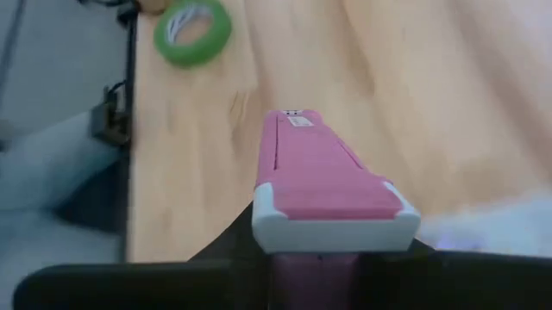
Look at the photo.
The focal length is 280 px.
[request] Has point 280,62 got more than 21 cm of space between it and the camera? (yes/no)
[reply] Yes
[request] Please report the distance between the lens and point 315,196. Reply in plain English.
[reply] I'd estimate 6.3 cm.
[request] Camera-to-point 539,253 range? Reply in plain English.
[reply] 23.8 cm or so.
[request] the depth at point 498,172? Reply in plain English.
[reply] About 27.2 cm.
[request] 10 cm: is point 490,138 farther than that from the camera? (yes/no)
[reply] Yes
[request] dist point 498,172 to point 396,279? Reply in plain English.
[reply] Close to 29.3 cm.
